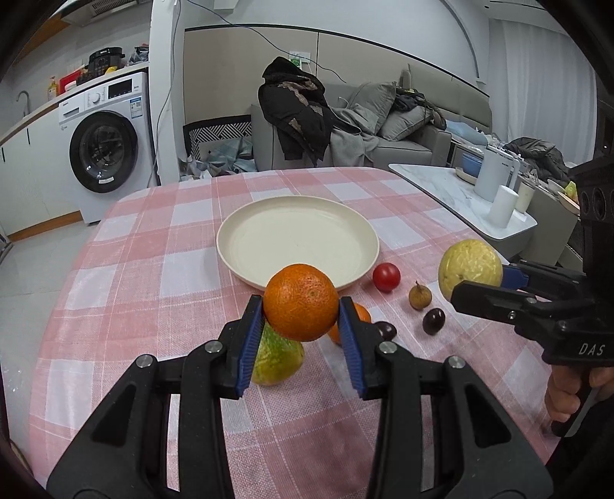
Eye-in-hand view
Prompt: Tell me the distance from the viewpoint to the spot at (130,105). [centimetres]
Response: About 86.2 centimetres.

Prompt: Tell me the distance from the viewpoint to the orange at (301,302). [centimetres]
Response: About 10.9 centimetres.

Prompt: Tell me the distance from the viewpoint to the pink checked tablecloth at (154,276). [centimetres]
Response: About 27.9 centimetres.

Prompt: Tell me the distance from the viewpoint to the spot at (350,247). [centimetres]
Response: About 35.2 centimetres.

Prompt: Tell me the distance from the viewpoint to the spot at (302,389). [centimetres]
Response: About 18.1 centimetres.

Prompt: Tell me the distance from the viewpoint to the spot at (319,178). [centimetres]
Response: About 58.9 centimetres.

